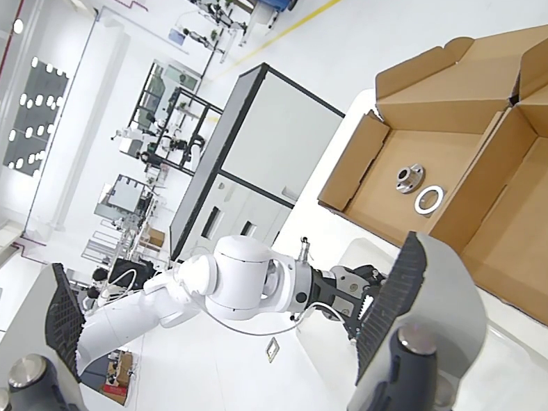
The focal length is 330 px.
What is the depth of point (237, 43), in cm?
541.9
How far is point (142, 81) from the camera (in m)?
5.551
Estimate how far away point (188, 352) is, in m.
3.988
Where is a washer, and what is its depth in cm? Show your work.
Pixel: (431, 189)
Edge pixels: (417, 211), (441, 187)
Size in the image = √((441 - 417)² + (211 - 187)²) = 34 px
True size ≈ 5.2 cm
Distance = focal length · true size / size in the image = 330 · 5.2 / 34 = 50.5 cm
